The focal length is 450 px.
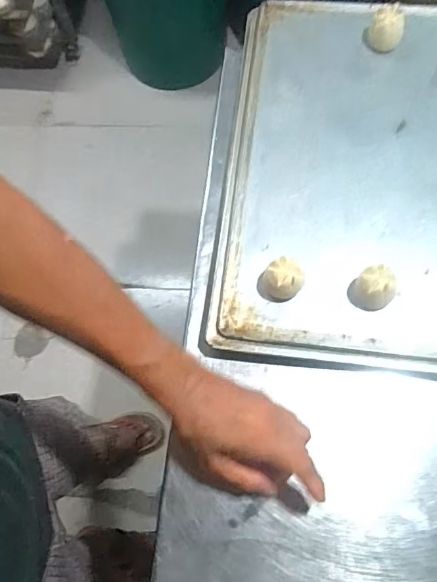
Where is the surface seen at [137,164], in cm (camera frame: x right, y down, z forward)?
(-27.2, -42.4, 154.5)

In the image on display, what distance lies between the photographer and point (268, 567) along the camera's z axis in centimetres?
38.4

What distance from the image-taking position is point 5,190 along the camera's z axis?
299mm

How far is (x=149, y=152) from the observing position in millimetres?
1547

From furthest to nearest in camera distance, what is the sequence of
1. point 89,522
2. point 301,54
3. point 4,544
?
point 89,522 → point 301,54 → point 4,544

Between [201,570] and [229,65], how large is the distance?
56.7cm

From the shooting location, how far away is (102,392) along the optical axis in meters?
1.40

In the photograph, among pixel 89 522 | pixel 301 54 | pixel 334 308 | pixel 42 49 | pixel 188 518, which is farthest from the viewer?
pixel 42 49

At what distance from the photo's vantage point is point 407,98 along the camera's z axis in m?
0.53

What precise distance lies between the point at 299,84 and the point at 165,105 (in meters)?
1.12

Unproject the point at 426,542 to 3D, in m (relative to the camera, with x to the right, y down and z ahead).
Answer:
(0.180, 0.218, 0.381)

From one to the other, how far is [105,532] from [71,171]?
1.12 metres

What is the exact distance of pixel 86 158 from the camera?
155.3 centimetres

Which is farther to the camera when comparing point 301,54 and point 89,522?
point 89,522

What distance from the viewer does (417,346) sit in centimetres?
42.2

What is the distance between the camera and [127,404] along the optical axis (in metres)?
1.42

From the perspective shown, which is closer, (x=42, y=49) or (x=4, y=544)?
(x=4, y=544)

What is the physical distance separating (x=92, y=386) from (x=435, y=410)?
115.0 centimetres

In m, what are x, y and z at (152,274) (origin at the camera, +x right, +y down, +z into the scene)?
(-0.200, -0.047, 1.365)

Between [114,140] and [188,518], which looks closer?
[188,518]

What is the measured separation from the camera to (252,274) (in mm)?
465

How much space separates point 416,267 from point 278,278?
14.6 cm

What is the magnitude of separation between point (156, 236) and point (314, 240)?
1.03 metres
